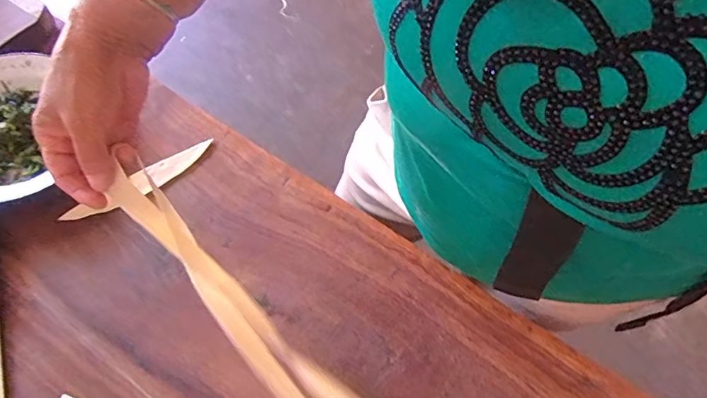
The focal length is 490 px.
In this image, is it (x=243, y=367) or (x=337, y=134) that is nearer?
(x=243, y=367)

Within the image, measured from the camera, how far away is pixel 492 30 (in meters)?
0.17

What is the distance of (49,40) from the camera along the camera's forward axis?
61.8 cm

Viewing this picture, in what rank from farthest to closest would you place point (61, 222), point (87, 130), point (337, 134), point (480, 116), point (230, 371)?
point (337, 134), point (61, 222), point (230, 371), point (87, 130), point (480, 116)

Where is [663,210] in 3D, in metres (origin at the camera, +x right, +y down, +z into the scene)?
(0.112, 0.004, 0.176)

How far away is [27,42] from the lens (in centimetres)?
59.9

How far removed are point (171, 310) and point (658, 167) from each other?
43.5 cm

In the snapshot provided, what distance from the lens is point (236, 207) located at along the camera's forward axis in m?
0.54

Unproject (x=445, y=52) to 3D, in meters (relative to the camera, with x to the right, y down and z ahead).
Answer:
(0.036, -0.058, 0.192)

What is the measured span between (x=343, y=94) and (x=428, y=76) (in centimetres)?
118.0

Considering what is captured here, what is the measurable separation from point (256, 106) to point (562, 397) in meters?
1.13

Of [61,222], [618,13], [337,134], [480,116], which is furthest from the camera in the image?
[337,134]

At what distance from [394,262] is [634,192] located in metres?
0.35

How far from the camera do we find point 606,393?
46.5cm

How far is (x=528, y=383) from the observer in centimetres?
46.8

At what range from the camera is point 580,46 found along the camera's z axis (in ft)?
0.53

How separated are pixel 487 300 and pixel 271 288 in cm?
22.4

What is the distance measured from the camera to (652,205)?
0.18m

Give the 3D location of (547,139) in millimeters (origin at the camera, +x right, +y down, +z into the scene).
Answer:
(74, -23, 186)

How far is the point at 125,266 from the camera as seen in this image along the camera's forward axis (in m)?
0.49

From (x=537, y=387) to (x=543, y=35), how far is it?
1.306 ft

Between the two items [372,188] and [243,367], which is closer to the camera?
[243,367]

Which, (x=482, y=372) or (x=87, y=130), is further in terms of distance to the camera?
(x=482, y=372)
